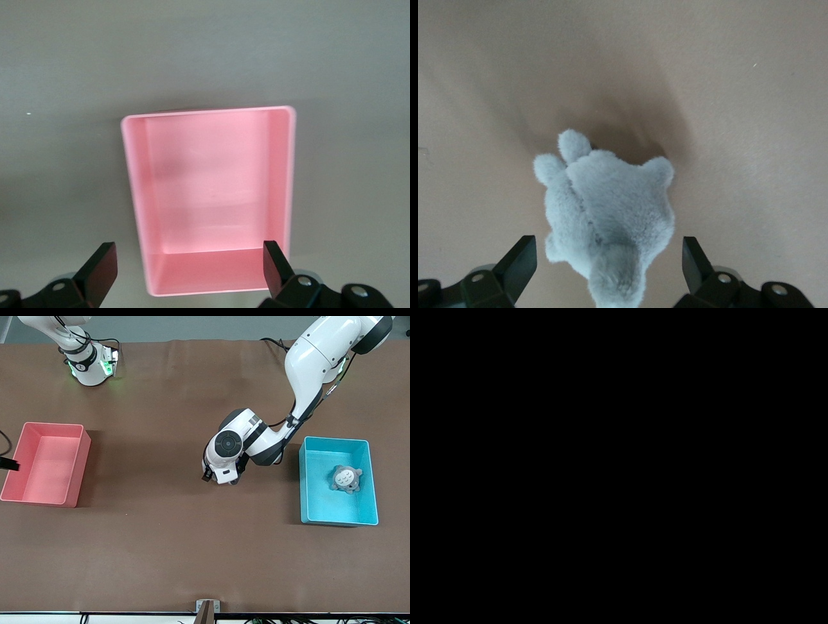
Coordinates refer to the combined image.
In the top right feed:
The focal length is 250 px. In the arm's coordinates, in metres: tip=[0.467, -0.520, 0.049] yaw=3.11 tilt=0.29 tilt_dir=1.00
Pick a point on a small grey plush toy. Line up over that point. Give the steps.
Small grey plush toy: pixel (606, 219)
Spot straight below the gripper: (609, 250)
Gap right in the picture ~ 0.003 m
Gap up in the picture ~ 0.034 m
Picture right, in the arm's axes = (cos(yaw), sin(yaw)) = (cos(3.11), sin(3.11)) = (-1.000, 0.032)
Picture up, in the arm's axes = (-sin(yaw), cos(yaw)) = (-0.032, -1.000)
Move = gap right * picture right + gap up * picture up = 0.003 * (-1.000, 0.032) + 0.034 * (-0.032, -1.000) = (-0.004, -0.034) m
New position = tip + move = (0.467, -0.520) + (-0.004, -0.034) = (0.463, -0.554) m
Distance to move = sqrt((-0.004)**2 + (-0.034)**2) = 0.034 m
Lined up already (within 0.02 m)? 0.034 >= 0.02, so no
